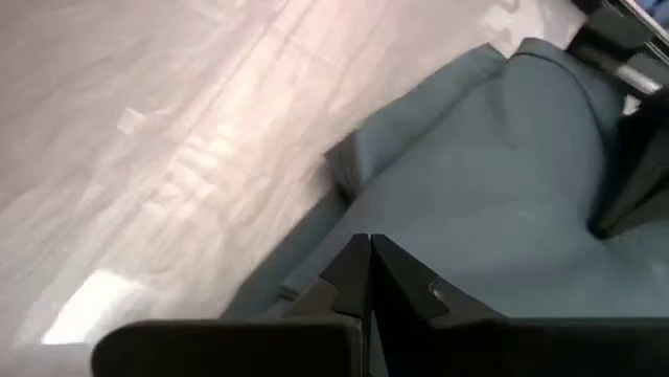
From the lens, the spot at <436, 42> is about 10 inches away.
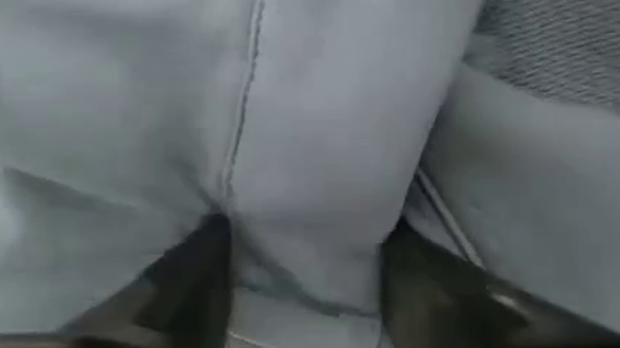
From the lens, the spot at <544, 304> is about 3 inches away.
